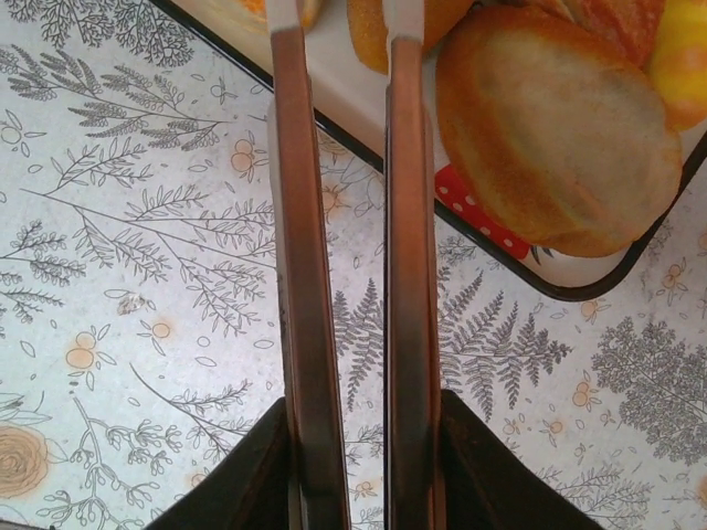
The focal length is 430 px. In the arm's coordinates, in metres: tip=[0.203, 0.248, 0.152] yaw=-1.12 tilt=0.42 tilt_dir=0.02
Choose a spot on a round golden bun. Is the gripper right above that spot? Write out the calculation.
Round golden bun: at (558, 122)
Where the gripper would land: (364, 413)
Error right in the picture ≈ 0.103 m
Error up in the picture ≈ 0.087 m
Picture right, in the arm's axes = (cos(yaw), sin(yaw)) = (cos(-1.12), sin(-1.12)) = (0.436, -0.900)
Picture up, in the arm's axes = (-sin(yaw), cos(yaw)) = (0.900, 0.436)
Move = error right × picture right + error up × picture up = 0.103 × (0.436, -0.900) + 0.087 × (0.900, 0.436) = (0.123, -0.055) m
Target = tip + move = (0.203, 0.248) + (0.123, -0.055) = (0.326, 0.193) m
Distance to move = √(0.123² + (-0.055)²) = 0.135 m
Lined up (within 0.02 m)? 0.135 ≥ 0.02, so no
